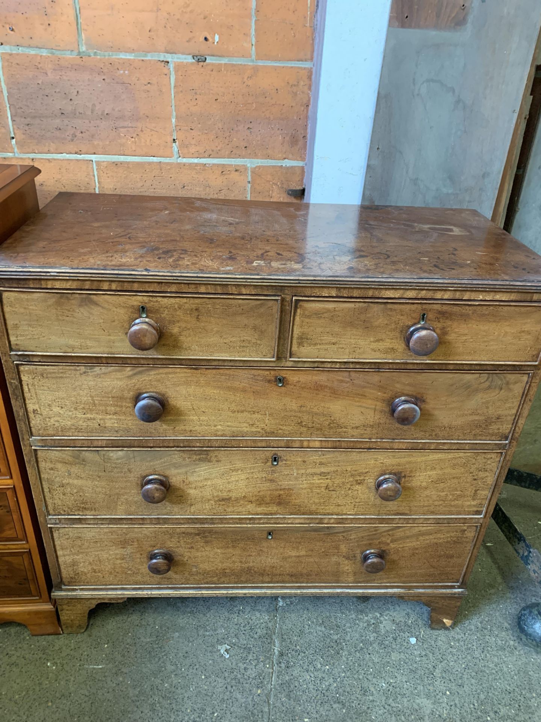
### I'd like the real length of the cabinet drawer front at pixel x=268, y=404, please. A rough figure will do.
1.0 m.

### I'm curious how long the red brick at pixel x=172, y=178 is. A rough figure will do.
0.4 m.

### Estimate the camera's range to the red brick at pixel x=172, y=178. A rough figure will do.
1.8 m.

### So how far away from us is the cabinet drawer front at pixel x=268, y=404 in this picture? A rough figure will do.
1.4 m.

